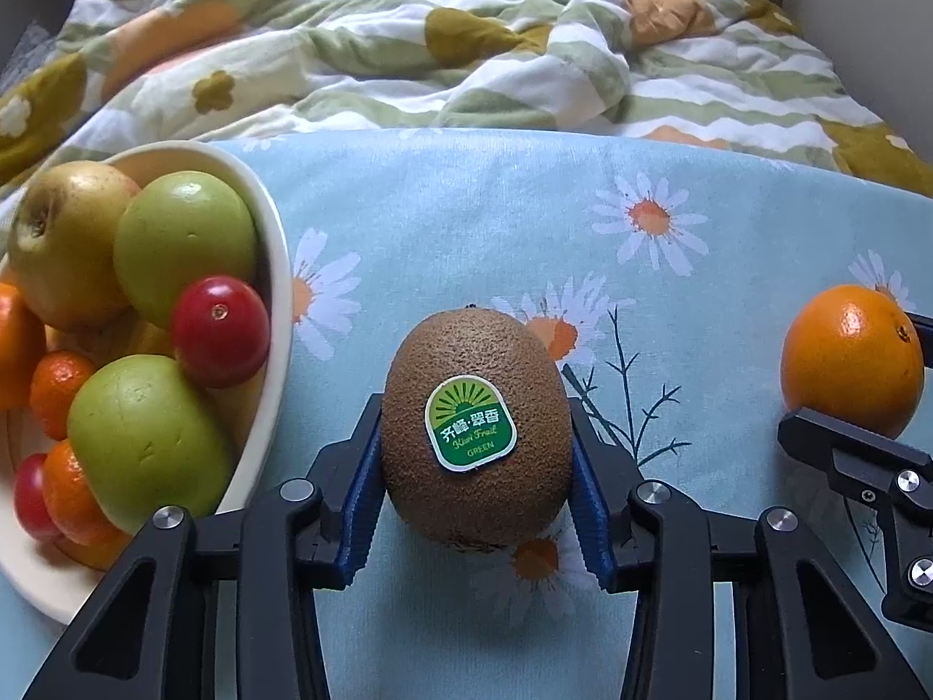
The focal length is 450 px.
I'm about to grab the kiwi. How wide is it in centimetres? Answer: 4.4 cm
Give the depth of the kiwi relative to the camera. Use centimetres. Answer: 8.7 cm
